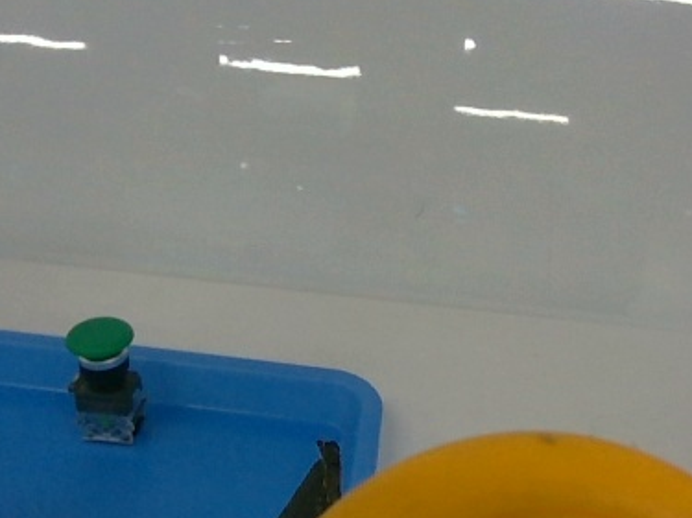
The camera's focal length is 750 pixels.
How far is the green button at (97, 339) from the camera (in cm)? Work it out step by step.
Actual size ≈ 3.7 cm
Opposite edges: (67, 339), (131, 339)
Apparent size = 131 − 67 = 64 px
Depth = focal length × actual size ÷ apparent size = 750 × 3.7 ÷ 64 = 43.4 cm
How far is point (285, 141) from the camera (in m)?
0.629
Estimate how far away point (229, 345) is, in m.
0.564
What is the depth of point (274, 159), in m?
0.634
